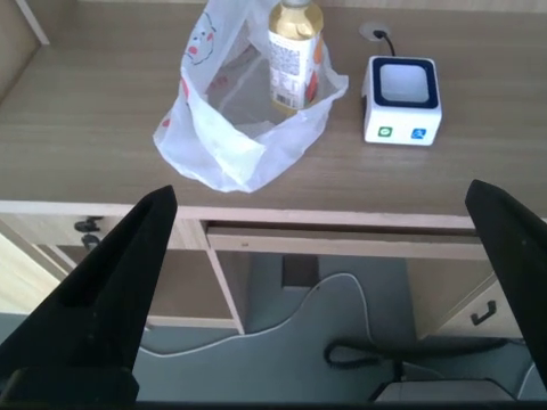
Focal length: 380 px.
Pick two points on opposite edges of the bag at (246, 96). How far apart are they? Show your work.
Real span ≈ 18.8 cm
Endpoints: (181, 61), (318, 135)
Span in the image = √((318 - 181)² + (135 - 61)²) = 156 px
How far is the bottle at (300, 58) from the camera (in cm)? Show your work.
Real span ≈ 6.7 cm
Endpoints: (270, 58), (321, 58)
Span in the image = 321 - 270 = 51 px
Depth = focal length × real span / span in the image = 380 × 6.7 / 51 = 49.9 cm
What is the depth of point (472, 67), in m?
0.620
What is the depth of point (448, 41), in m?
0.660
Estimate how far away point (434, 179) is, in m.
0.490
